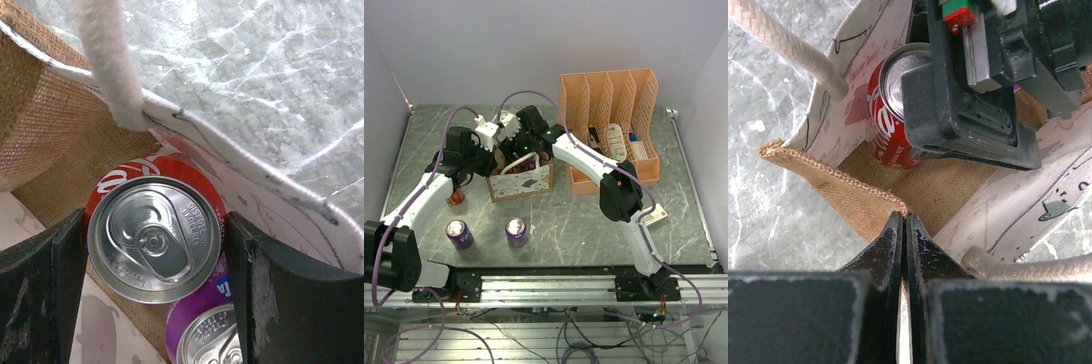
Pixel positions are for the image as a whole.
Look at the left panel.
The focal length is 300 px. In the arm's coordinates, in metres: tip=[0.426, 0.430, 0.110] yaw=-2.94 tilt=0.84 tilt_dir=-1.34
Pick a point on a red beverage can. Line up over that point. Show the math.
Red beverage can: at (154, 239)
Going straight down, the gripper lands at: (164, 213)
Error right in the image ≈ -0.002 m
Error up in the image ≈ -0.006 m
Image right, in the arm's axes = (cos(yaw), sin(yaw)) = (cos(-2.94), sin(-2.94)) = (-0.980, -0.200)
Image up, in the arm's axes = (-sin(yaw), cos(yaw)) = (0.200, -0.980)
Move = error right × image right + error up × image up = -0.002 × (-0.980, -0.200) + (-0.006) × (0.200, -0.980) = (0.001, 0.006) m
New position = tip + move = (0.426, 0.430) + (0.001, 0.006) = (0.427, 0.436) m
Distance to move = √(0.001² + 0.006²) = 0.006 m
Lined up before moving (within 0.02 m)? 0.006 < 0.02, so yes
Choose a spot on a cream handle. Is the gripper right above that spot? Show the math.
Cream handle: at (108, 68)
Going straight down, the gripper lands at: (164, 213)
Error right in the image ≈ -0.010 m
Error up in the image ≈ 0.048 m
Image right, in the arm's axes = (cos(yaw), sin(yaw)) = (cos(-2.94), sin(-2.94)) = (-0.980, -0.200)
Image up, in the arm's axes = (-sin(yaw), cos(yaw)) = (0.200, -0.980)
Move = error right × image right + error up × image up = -0.010 × (-0.980, -0.200) + 0.048 × (0.200, -0.980) = (0.019, -0.045) m
New position = tip + move = (0.426, 0.430) + (0.019, -0.045) = (0.445, 0.385) m
Distance to move = √(0.019² + (-0.045)²) = 0.049 m
Lined up (within 0.02 m)? 0.049 ≥ 0.02, so no
